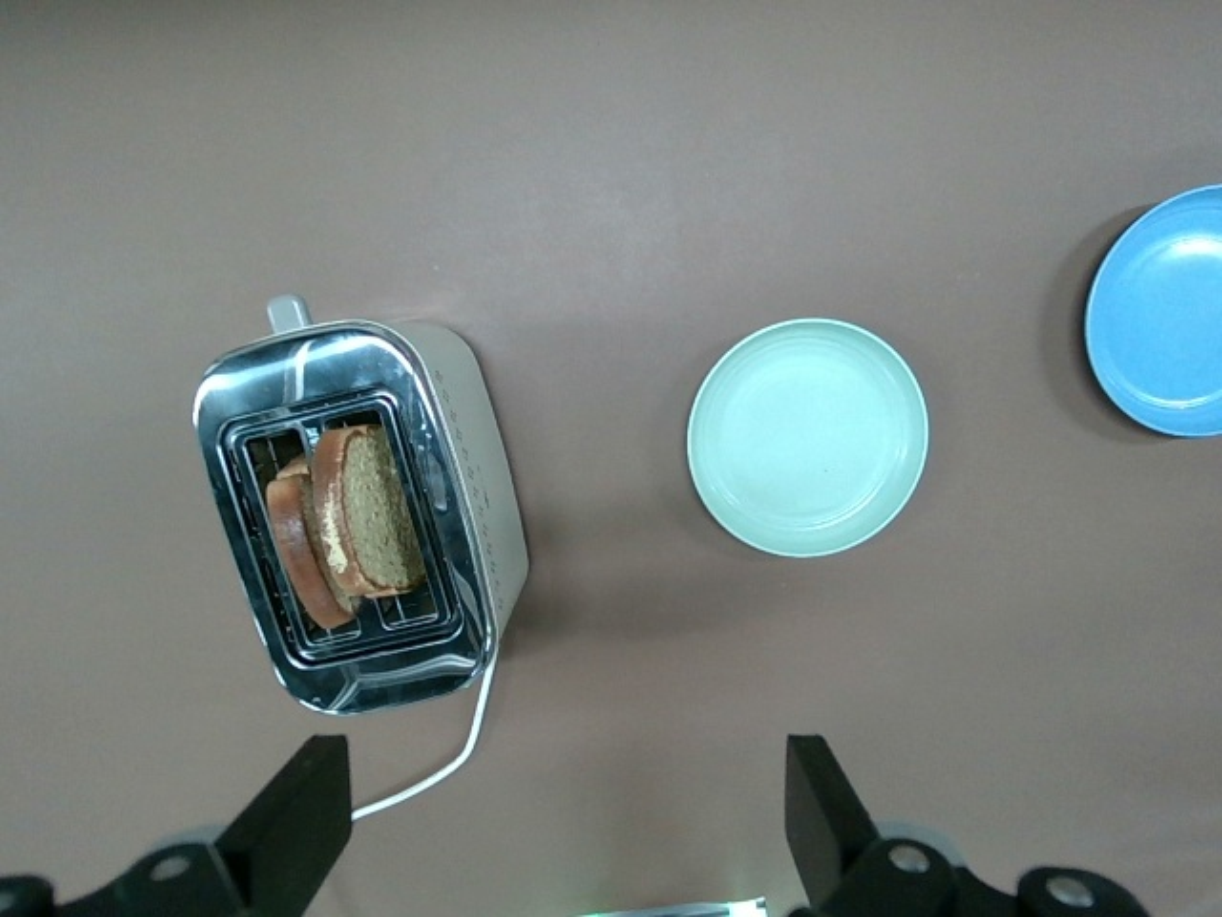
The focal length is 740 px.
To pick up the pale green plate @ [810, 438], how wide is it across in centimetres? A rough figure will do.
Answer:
20
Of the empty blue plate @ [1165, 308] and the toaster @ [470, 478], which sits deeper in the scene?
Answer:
empty blue plate
